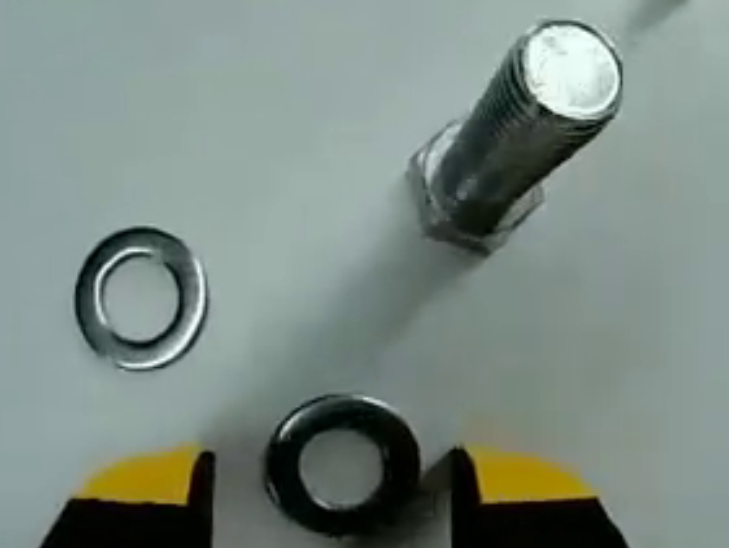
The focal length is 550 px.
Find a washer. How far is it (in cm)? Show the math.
Pixel: (138, 242)
Edges: (142, 229), (142, 370)
Apparent span = 370 − 229 = 141 px
Actual span ≈ 3.6 cm
Depth = focal length × actual span ÷ apparent span = 550 × 3.6 ÷ 141 = 14.0 cm
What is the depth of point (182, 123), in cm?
14.5
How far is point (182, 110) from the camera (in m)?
0.146
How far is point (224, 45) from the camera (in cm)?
15.0
